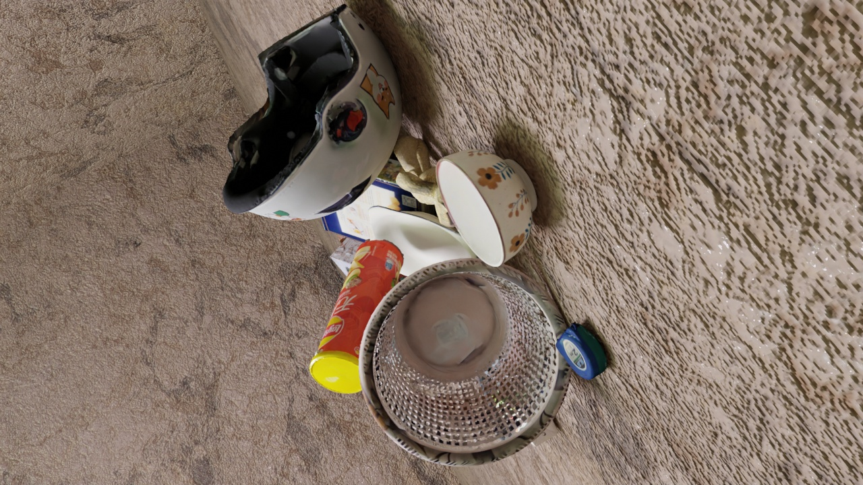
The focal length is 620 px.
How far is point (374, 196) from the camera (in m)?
0.89
